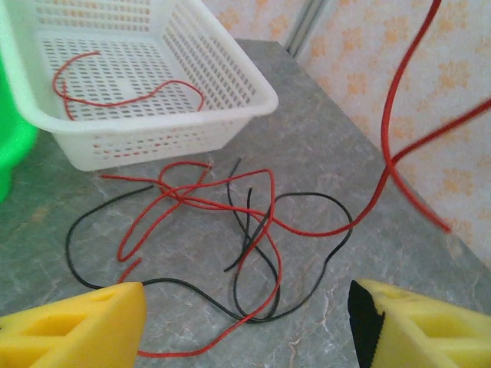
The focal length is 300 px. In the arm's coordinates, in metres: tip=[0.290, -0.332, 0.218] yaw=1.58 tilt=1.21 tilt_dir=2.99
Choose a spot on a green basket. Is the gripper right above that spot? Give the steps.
Green basket: pixel (18, 133)
Where the gripper would land: below the image
Offset right in the image ≈ -0.141 m
Offset up in the image ≈ 0.140 m
Image right, in the arm's axes = (cos(yaw), sin(yaw)) = (cos(1.58), sin(1.58)) = (-0.009, 1.000)
Image up, in the arm's axes = (-sin(yaw), cos(yaw)) = (-1.000, -0.009)
Move = offset right · image right + offset up · image up = -0.141 · (-0.009, 1.000) + 0.140 · (-1.000, -0.009) = (-0.139, -0.142) m
Goal = tip + move = (0.290, -0.332) + (-0.139, -0.142) = (0.151, -0.474) m
Distance to move = √((-0.139)² + (-0.142)²) = 0.199 m
Lined up (within 0.02 m)? 0.199 ≥ 0.02, so no
